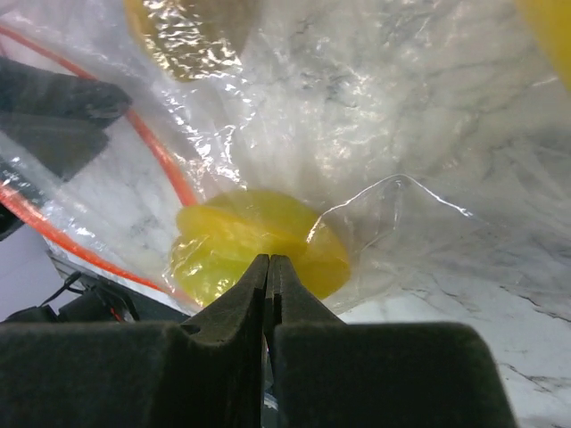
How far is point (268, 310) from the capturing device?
0.085 meters

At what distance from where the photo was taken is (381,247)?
160mm

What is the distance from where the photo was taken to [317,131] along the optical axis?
0.503ft

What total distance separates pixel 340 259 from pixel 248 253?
0.050m

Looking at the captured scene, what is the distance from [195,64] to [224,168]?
0.058 metres

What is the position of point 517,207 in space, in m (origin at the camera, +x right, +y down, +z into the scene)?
(0.076, -0.003, 0.116)

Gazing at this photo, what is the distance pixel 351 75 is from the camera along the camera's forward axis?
132 millimetres

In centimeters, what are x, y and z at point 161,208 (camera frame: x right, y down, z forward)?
(-10.5, -0.6, 29.1)

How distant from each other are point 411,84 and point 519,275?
3.10 inches

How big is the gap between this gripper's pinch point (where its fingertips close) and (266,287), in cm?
4.4

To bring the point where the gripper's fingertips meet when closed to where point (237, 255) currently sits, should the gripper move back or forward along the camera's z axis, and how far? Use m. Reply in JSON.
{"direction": "forward", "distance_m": 0.044}

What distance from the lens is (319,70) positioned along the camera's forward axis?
0.455 ft

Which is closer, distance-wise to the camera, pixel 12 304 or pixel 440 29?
pixel 440 29

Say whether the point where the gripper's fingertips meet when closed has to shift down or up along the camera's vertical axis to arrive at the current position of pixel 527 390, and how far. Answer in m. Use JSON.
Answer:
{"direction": "down", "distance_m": 0.055}

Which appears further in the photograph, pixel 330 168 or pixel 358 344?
pixel 330 168

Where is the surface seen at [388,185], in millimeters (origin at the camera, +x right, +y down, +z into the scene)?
(41, -12, 143)

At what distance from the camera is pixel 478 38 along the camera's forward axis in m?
0.101

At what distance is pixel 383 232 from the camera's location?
156mm

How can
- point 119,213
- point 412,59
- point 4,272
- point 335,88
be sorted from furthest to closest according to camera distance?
1. point 4,272
2. point 119,213
3. point 335,88
4. point 412,59

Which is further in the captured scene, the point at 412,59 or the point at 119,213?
the point at 119,213

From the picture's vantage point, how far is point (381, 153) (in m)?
0.139

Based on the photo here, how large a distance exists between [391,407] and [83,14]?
28.8 cm

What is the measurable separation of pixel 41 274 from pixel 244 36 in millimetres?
799

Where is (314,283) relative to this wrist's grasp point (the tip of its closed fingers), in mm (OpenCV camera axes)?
(20, 15, 26)

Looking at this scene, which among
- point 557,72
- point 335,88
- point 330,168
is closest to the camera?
point 557,72

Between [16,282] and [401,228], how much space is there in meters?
0.829

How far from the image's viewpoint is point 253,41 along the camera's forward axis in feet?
0.499
